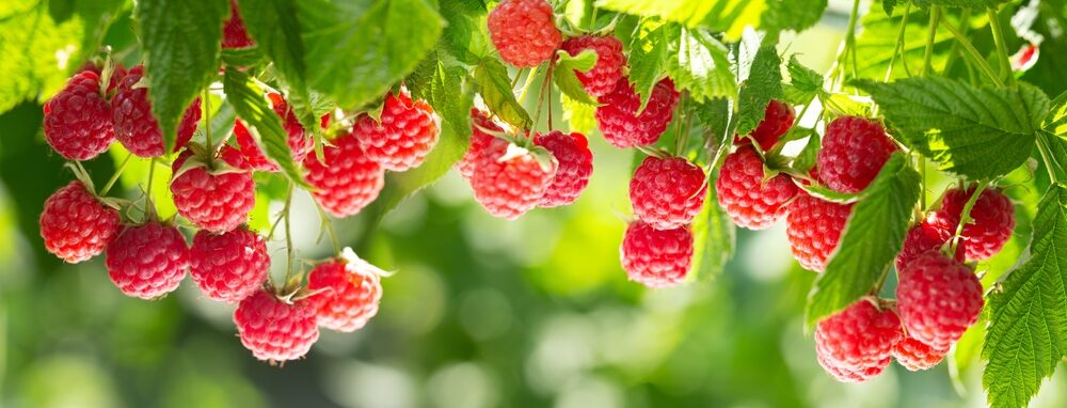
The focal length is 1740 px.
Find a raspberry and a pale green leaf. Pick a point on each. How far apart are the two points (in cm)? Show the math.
Raspberry: pixel (938, 299), depth ≈ 41.8 cm
Pale green leaf: pixel (868, 240), depth ≈ 39.9 cm
Difference across the image ≈ 2.5 cm
Depth difference = 41.8 - 39.9 = 1.9 cm
Straight-line distance = sqrt(difference across the image^2 + depth difference^2) = sqrt(2.5^2 + 1.9^2) = 3.1 cm
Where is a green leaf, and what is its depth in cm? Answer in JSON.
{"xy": [962, 122], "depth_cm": 41.9}
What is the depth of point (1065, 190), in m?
0.431
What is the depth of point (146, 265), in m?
0.469
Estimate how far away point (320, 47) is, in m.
0.362
